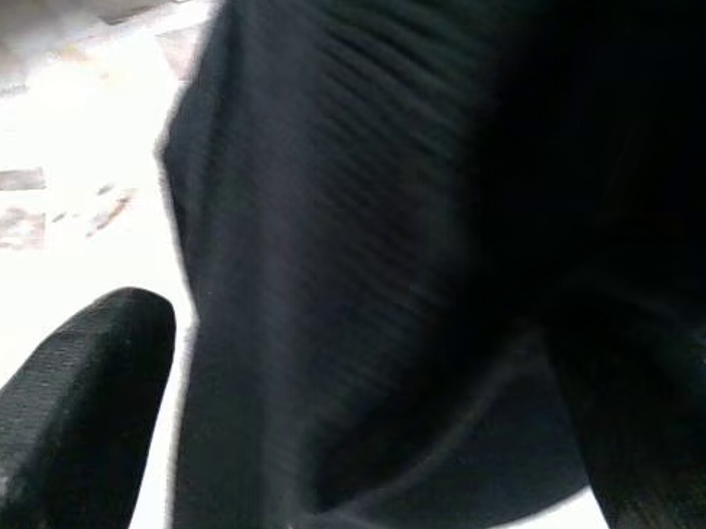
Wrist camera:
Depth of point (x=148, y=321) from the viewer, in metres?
That's 0.084 m.
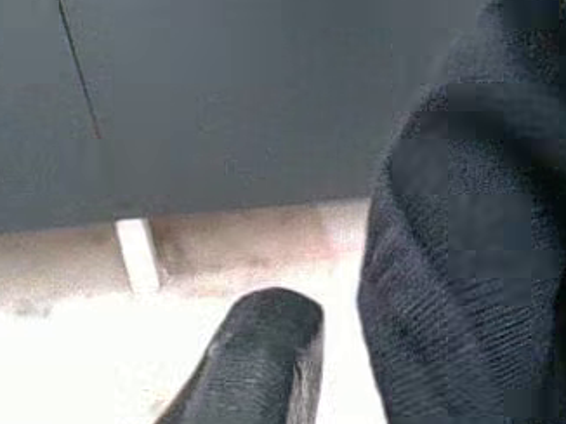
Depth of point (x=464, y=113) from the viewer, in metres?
That's 0.083 m.
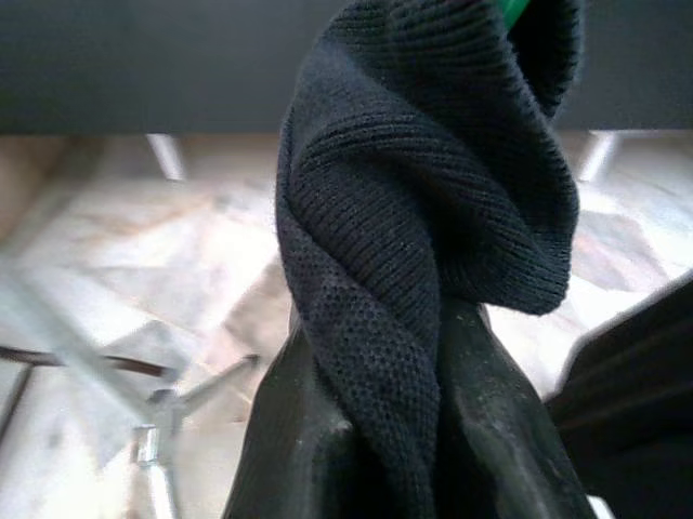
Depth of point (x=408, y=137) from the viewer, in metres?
That's 0.060 m.
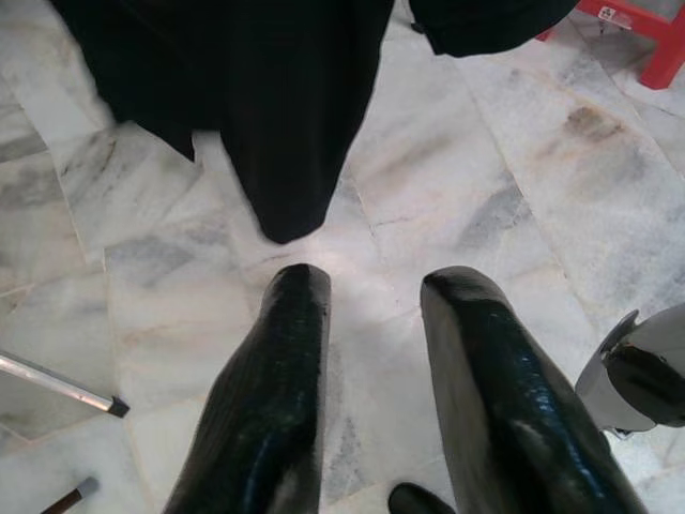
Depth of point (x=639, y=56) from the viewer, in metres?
That's 1.014 m.
